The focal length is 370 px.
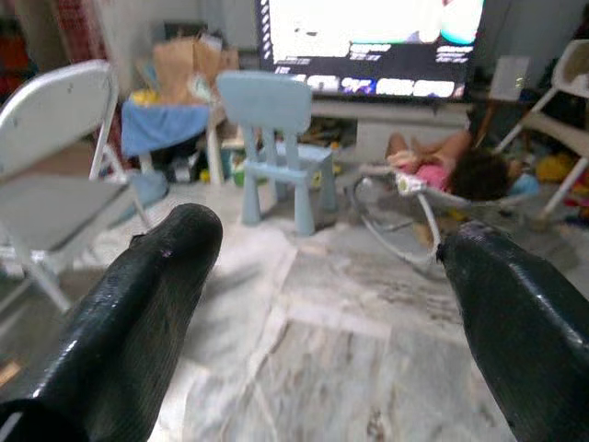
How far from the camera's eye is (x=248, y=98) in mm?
1264

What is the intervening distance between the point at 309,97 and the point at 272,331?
715 millimetres

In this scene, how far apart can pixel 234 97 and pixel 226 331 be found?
2.534ft

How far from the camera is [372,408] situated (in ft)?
2.92

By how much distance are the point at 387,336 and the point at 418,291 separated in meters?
0.23

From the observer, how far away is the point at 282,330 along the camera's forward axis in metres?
1.09

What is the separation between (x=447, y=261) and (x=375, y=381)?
3.109 feet

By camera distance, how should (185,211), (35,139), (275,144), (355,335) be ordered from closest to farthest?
1. (185,211)
2. (35,139)
3. (355,335)
4. (275,144)

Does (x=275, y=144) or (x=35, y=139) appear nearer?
(x=35, y=139)

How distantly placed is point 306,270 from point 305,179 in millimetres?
327

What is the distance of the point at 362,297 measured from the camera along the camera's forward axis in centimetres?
119.4

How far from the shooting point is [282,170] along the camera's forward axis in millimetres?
1379

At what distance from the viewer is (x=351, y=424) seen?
2.825ft

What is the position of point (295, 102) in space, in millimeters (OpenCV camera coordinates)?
(10, -362, 1189)

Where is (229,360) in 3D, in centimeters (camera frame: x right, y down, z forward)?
(-17.0, 38.4, 101.0)

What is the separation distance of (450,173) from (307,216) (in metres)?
0.54

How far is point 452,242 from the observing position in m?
0.10

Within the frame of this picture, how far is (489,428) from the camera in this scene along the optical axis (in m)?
0.84

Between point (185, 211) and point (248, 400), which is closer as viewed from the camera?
point (185, 211)

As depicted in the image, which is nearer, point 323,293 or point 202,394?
point 202,394

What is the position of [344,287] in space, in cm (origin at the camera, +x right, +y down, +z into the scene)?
(17.0, 23.1, 123.3)

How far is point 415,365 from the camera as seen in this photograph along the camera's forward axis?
98.1 centimetres

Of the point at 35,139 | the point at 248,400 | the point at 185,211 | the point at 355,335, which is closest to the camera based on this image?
the point at 185,211
